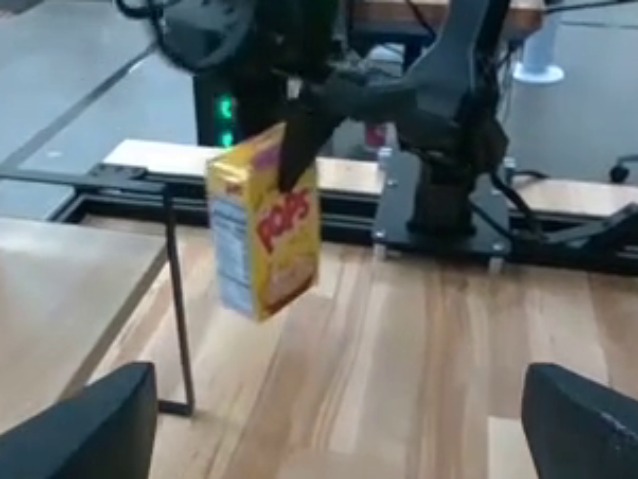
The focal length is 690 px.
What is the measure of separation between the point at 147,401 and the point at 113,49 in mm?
4343

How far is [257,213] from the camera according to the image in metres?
0.46

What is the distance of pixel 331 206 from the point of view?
71.0 cm

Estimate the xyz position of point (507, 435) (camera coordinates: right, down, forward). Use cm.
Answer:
(12.9, 13.5, 47.1)

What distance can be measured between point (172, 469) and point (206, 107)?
187.7cm

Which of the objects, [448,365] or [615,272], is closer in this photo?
[448,365]

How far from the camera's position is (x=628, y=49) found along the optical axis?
400.6 centimetres

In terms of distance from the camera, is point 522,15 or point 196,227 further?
point 522,15

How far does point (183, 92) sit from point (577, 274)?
3145mm

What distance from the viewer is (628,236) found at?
62.5 cm

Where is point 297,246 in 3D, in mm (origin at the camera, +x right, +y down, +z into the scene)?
(-16, 6, 507)

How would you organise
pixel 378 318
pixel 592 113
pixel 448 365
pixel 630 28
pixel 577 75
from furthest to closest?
pixel 630 28, pixel 577 75, pixel 592 113, pixel 378 318, pixel 448 365

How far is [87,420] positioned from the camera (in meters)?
0.08

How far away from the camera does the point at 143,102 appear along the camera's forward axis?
3385 mm

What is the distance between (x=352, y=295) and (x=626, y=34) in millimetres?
4308

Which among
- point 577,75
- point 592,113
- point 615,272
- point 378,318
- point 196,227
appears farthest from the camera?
point 577,75

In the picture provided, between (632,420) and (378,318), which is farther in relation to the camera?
(378,318)

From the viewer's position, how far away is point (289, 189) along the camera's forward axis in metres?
0.48

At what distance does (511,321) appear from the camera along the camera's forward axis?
581 mm

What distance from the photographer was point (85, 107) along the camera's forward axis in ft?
10.96

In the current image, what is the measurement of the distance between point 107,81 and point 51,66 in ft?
1.44

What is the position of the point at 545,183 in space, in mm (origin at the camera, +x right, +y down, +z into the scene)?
(251, -61, 781)

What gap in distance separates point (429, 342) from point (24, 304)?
1.058 feet
